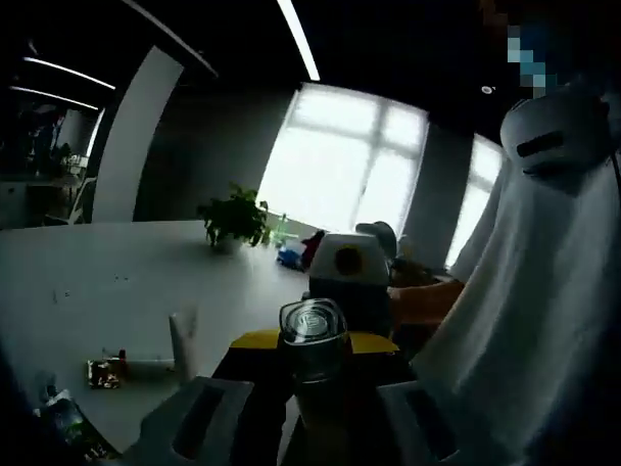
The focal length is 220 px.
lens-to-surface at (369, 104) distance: 2.33 m
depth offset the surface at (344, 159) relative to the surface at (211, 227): 1.46 m
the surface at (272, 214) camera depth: 2.66 m
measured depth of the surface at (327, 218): 2.54 m
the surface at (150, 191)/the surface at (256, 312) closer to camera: The surface at (256, 312)
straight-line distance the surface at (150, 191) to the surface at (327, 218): 2.91 m
